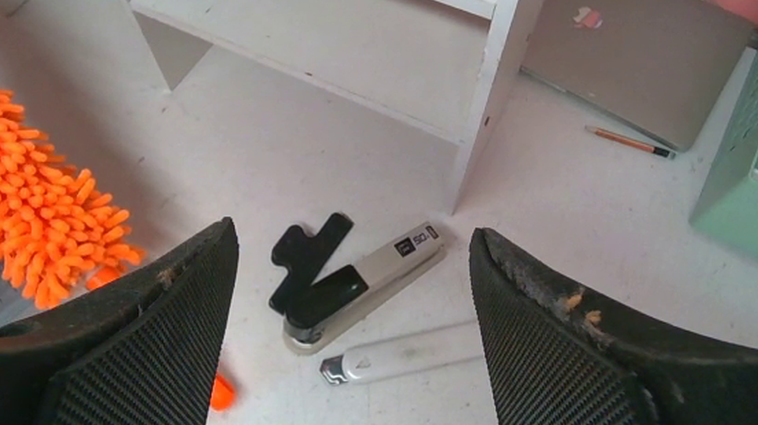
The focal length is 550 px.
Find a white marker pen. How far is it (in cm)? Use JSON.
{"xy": [403, 354], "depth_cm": 42.1}
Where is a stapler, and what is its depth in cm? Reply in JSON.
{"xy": [361, 283], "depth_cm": 41.2}
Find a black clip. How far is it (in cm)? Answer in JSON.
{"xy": [308, 251], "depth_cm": 47.0}
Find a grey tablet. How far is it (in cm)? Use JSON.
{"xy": [636, 44], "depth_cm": 57.9}
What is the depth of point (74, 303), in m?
0.09
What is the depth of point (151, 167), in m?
0.53
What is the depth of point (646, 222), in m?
0.49
